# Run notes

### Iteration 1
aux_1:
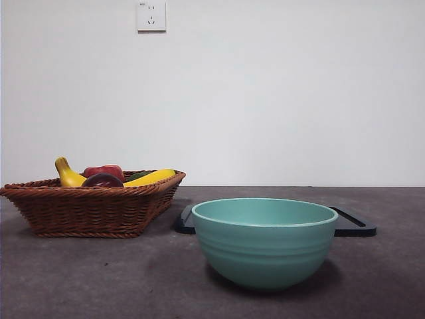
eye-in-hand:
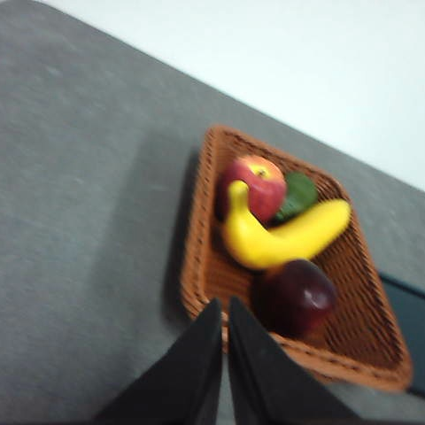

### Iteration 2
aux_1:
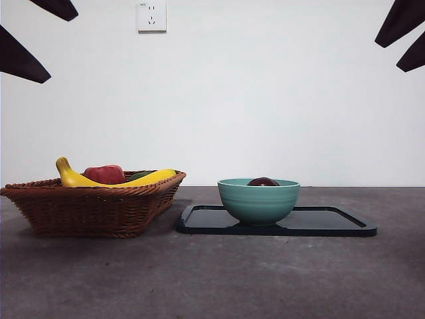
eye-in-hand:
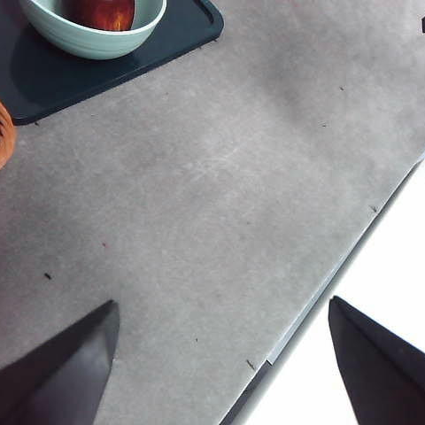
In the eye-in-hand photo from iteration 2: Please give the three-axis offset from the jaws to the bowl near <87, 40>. left: 10.8 centimetres, up: 8.7 centimetres, forward: 23.4 centimetres
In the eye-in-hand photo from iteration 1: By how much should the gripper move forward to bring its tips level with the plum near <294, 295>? 16.9 centimetres
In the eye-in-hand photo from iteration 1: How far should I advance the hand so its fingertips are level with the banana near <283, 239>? 23.9 centimetres
